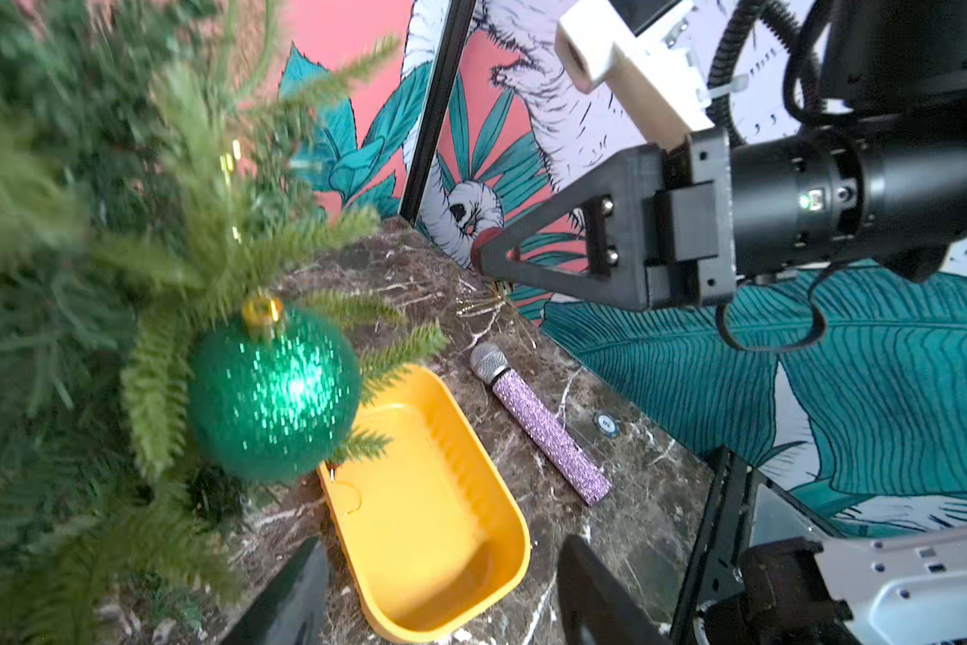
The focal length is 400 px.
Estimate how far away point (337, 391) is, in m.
0.128
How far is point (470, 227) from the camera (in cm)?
84.2
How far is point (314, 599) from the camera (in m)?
0.079
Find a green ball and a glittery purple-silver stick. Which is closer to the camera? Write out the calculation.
Green ball: pixel (274, 393), depth ≈ 11.6 cm
Glittery purple-silver stick: pixel (499, 376), depth ≈ 56.1 cm
Comparison: 11.6 < 56.1
Closer to the camera: green ball
